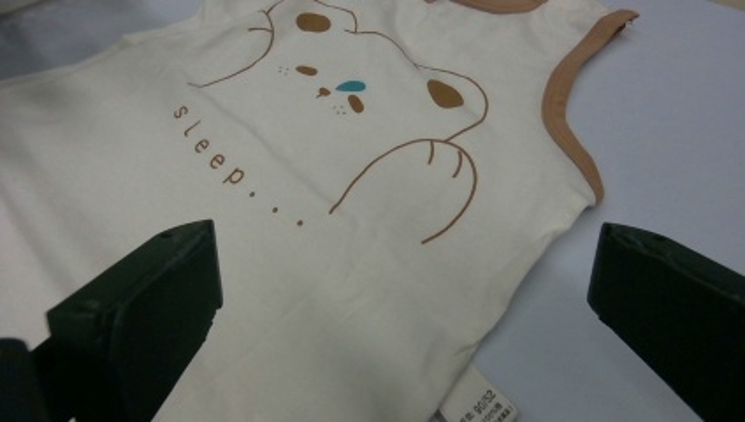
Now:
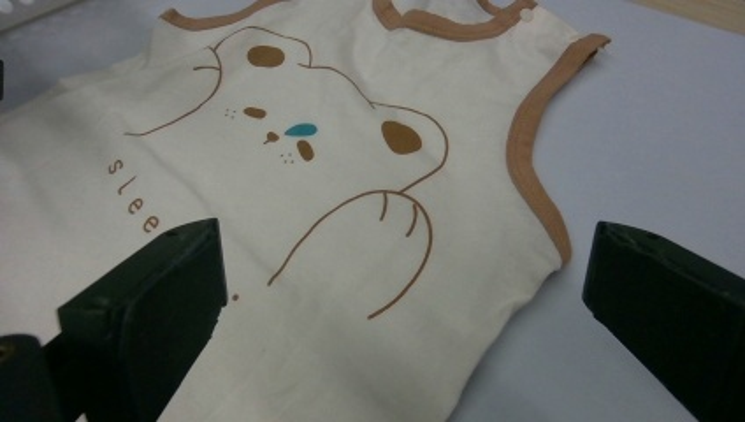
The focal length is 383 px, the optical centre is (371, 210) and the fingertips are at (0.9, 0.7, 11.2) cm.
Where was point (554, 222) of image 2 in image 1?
[588, 166]
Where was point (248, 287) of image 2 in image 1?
[311, 214]
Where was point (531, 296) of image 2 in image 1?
[569, 225]
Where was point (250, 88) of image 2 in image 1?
[301, 49]
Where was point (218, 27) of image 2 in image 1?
out of view
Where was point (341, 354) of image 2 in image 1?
[398, 271]
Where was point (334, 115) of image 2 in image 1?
[381, 74]
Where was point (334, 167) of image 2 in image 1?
[384, 119]
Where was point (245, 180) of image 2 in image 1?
[301, 127]
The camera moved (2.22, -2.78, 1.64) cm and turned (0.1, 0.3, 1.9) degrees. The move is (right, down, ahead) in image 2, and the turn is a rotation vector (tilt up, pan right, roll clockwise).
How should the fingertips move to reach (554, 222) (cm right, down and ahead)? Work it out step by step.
In image 1: (588, 166)
Lens distortion: small
Without the rotation = (588, 166) rotated by (-0.1, -0.3, -1.9) degrees = (584, 160)
Parallax in y = 160 - 222 = -62 px
Pixels from centre = 160 - 210 = -50 px
Depth = (focal length * move down - pixels from centre * move ahead) / parallax = (383 * (-2.78) - (-50) * 1.64) / (-62) = (-1064.74 - (-82)) / (-62) = -982.74 / (-62) = 15.9 cm
Right of the camera = (x - centre x) * depth / focal length = (554 - 371) * 15.9 / 383 = 7.6 cm
Down from the camera = (y - centre y) * depth / focal length = (222 - 210) * 15.9 / 383 = 0.5 cm
Offset = (right, down, depth) - fingertips = (7.6, 0.5, 15.9) - (0.9, 0.7, 11.2) = (6.7, -0.2, 4.7) cm
Between the fingers? no
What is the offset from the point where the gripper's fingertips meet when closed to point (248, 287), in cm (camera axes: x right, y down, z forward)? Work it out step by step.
In image 1: (311, 214)
Lens distortion: small
Without the rotation = (311, 214) rotated by (-0.1, -0.3, -1.9) degrees = (309, 217)
Parallax in y = 217 - 287 = -70 px
Pixels from centre = 217 - 210 = 7 px
Depth = (focal length * move down - pixels from centre * move ahead) / parallax = (383 * (-2.78) - 7 * 1.64) / (-70) = (-1064.74 - 11.48) / (-70) = -1076.22 / (-70) = 15.4 cm
Right of the camera = (x - centre x) * depth / focal length = (248 - 371) * 15.4 / 383 = -4.9 cm
Down from the camera = (y - centre y) * depth / focal length = (287 - 210) * 15.4 / 383 = 3.1 cm
Offset = (right, down, depth) - fingertips = (-4.9, 3.1, 15.4) - (0.9, 0.7, 11.2) = (-5.8, 2.4, 4.2) cm
Between the fingers? no
